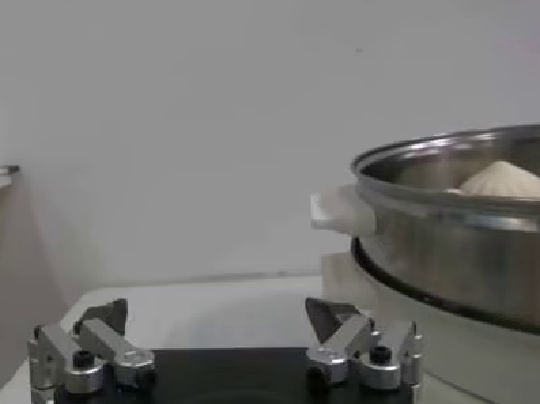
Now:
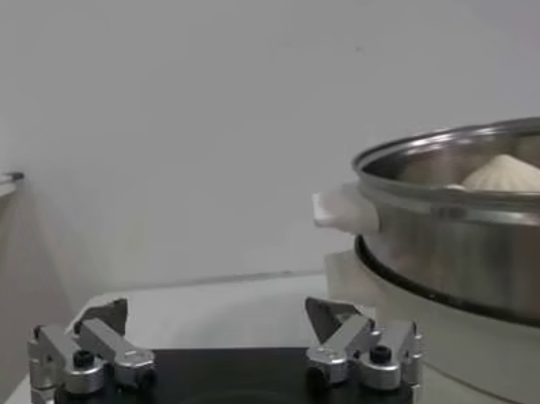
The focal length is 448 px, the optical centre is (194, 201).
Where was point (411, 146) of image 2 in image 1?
[410, 149]
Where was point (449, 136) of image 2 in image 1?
[448, 141]
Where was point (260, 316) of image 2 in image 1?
[254, 315]
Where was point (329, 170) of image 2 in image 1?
[327, 171]
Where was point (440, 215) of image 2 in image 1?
[437, 219]
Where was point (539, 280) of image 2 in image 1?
[535, 287]
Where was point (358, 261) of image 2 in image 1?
[354, 264]
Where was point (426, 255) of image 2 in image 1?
[423, 258]
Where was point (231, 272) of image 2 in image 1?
[226, 271]
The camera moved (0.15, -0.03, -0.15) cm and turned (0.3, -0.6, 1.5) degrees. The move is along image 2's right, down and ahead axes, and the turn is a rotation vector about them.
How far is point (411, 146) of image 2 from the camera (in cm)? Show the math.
In image 1: (410, 149)
Lens distortion: small
Without the rotation = (410, 149) rotated by (-0.3, 0.6, -1.5) degrees = (414, 145)
Disparity in x = 414 - 411 = 3 px, too small to triangulate
Depth by eye ≈ 43.0 cm
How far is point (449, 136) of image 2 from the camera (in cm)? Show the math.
In image 1: (448, 141)
Lens distortion: small
Without the rotation = (448, 141) rotated by (-0.3, 0.6, -1.5) degrees = (452, 136)
Disparity in x = 452 - 449 = 3 px, too small to triangulate
Depth by eye ≈ 43.8 cm
